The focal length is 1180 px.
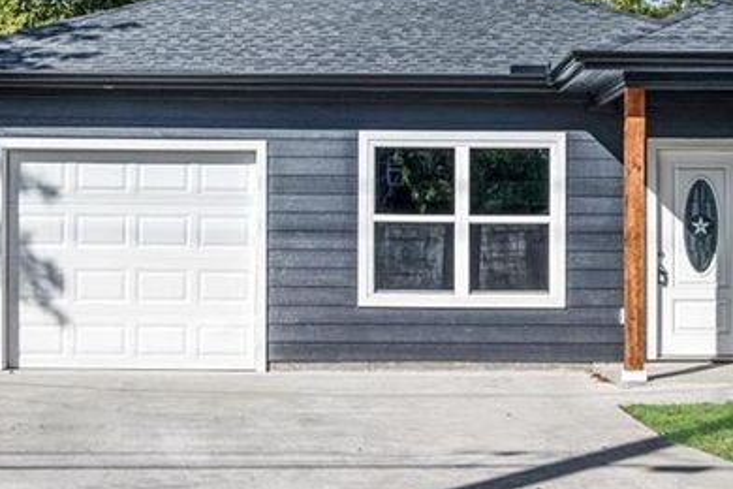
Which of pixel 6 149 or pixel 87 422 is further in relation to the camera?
pixel 6 149

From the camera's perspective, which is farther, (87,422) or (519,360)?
(519,360)

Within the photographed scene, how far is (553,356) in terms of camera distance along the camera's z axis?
38.0ft

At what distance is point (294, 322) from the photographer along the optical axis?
1166cm

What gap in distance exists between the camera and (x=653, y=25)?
11327 mm

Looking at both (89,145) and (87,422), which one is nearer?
(87,422)

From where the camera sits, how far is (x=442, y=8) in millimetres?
13105

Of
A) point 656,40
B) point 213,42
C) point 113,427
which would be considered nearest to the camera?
point 113,427

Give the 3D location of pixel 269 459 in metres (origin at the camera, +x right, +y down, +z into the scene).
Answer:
(-0.59, 1.31, 7.15)

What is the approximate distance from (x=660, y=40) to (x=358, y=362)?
13.8 feet

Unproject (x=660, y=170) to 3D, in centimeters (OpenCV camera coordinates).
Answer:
(295, -74, 1176)

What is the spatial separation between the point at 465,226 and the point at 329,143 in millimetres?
1569

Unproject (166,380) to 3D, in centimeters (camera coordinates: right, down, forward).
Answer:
(-185, 126, 1092)

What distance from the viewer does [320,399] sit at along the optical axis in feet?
31.8

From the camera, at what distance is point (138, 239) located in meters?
11.6

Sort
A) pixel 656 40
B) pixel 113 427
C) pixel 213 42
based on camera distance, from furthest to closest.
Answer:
pixel 213 42
pixel 656 40
pixel 113 427

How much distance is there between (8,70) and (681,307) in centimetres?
699

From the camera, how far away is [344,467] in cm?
691

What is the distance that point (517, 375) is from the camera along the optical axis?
36.8ft

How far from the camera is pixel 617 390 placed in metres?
10.0

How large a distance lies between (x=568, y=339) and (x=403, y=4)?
14.0ft

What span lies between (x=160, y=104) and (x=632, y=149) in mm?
4600

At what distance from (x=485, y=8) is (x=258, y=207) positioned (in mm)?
3611
